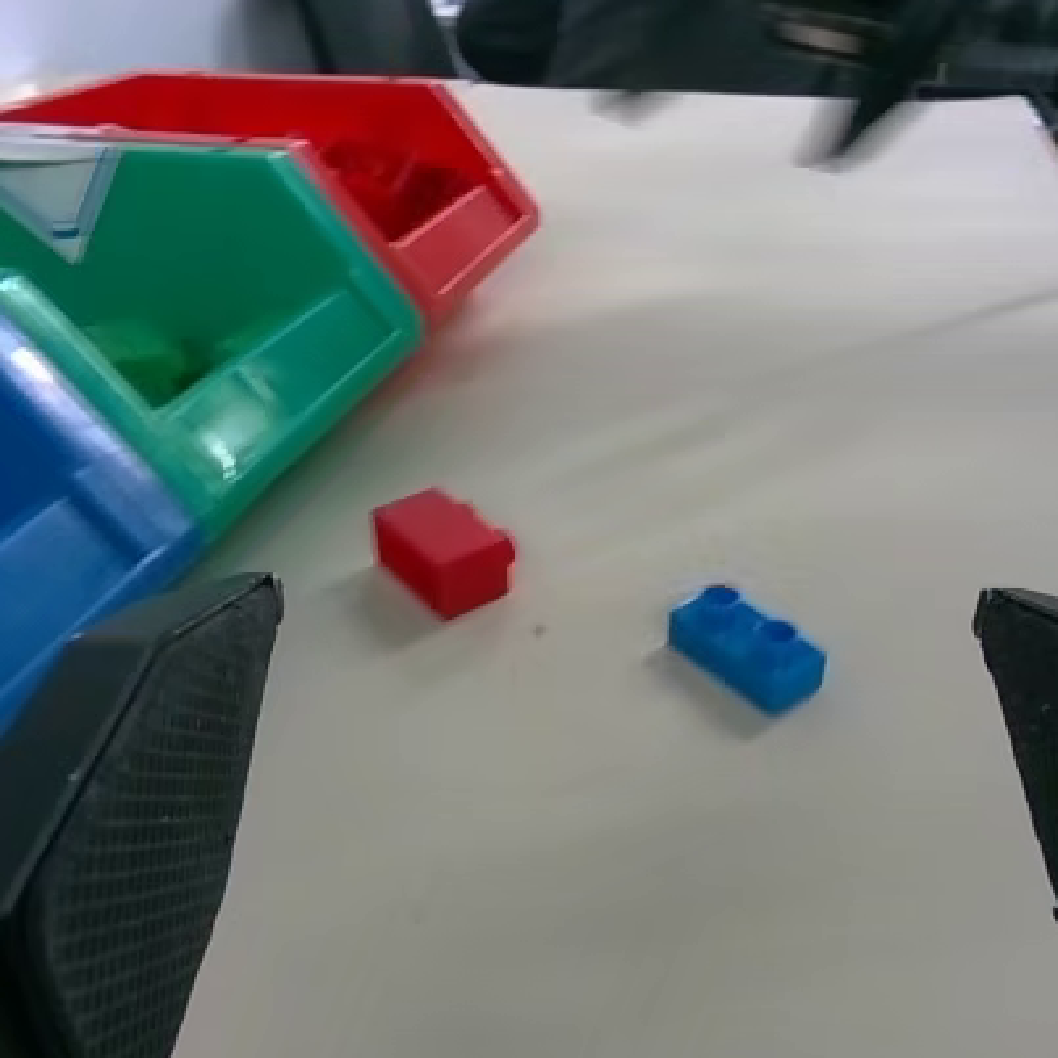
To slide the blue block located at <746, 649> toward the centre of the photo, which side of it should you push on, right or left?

right

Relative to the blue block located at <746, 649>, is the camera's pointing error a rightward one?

no

